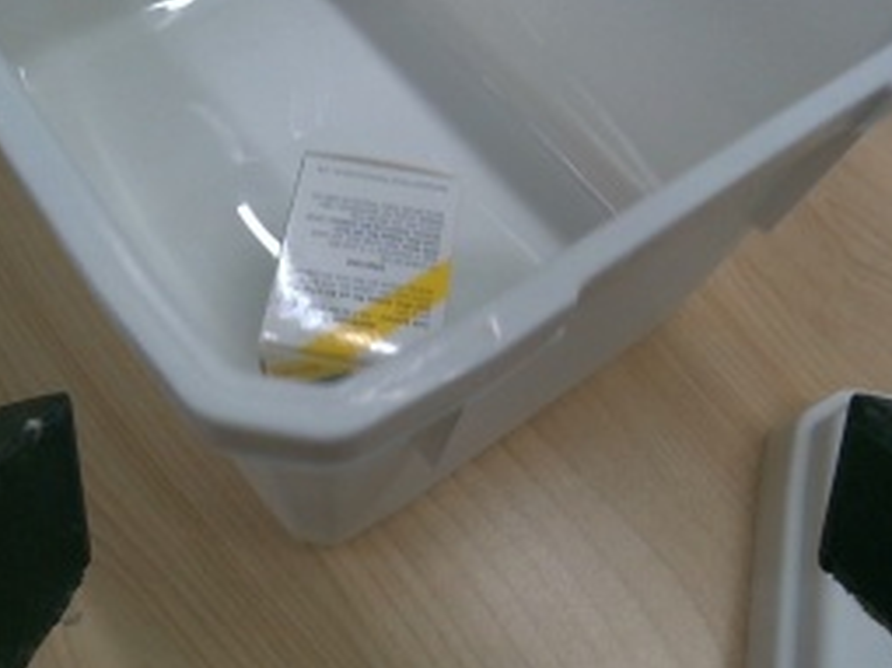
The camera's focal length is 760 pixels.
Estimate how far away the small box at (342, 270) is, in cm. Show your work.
Real size ≈ 4.6 cm
Edge pixels: (280, 260), (449, 289)
Apparent size = √((449 − 280)² + (289 − 260)²) = 171 px
Distance = focal length × real size / apparent size = 760 × 4.6 / 171 = 20.4 cm
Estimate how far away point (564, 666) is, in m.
0.208
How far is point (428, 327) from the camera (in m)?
0.197
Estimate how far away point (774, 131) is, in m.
0.126
